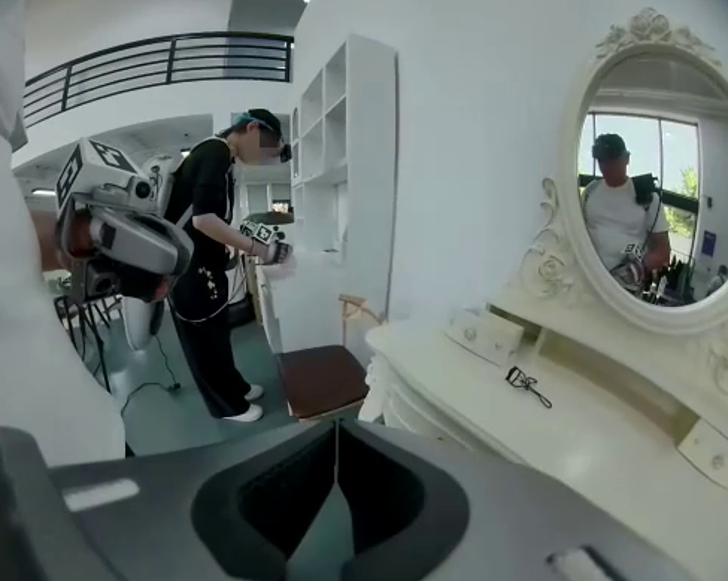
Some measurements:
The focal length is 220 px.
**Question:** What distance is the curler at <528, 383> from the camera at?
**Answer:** 43.1 centimeters

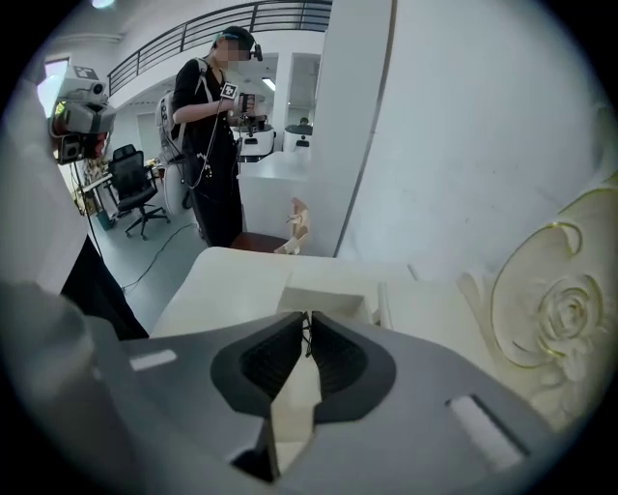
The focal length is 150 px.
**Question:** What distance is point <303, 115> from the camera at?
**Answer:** 415.0 centimeters

